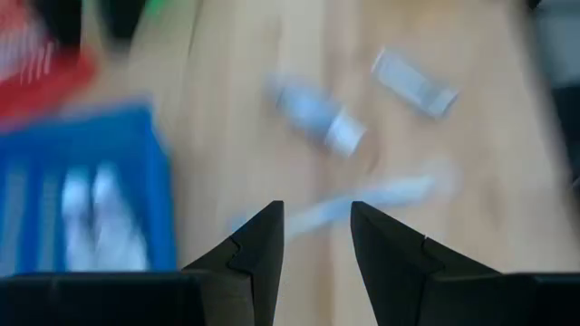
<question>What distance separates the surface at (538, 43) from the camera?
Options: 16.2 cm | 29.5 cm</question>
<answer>29.5 cm</answer>
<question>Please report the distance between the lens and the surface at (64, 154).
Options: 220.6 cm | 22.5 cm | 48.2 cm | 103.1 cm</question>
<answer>22.5 cm</answer>
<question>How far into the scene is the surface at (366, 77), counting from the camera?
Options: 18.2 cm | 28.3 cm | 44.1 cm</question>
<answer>28.3 cm</answer>
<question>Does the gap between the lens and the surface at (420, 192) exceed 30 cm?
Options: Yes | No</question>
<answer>No</answer>
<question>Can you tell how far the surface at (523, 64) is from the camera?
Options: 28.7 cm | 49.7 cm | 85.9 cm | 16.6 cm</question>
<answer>28.7 cm</answer>
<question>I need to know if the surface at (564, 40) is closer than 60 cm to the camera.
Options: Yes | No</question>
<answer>Yes</answer>
